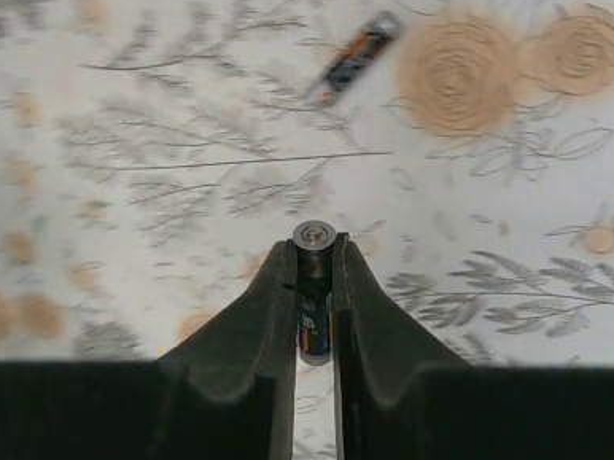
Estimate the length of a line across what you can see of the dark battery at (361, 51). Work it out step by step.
True size ≈ 4.5 cm
Opposite edges: (312, 101), (395, 17)
Apparent size = √((395 - 312)² + (101 - 17)²) = 118 px
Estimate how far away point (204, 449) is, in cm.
4.3
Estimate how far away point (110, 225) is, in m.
0.29
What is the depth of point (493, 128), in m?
0.22
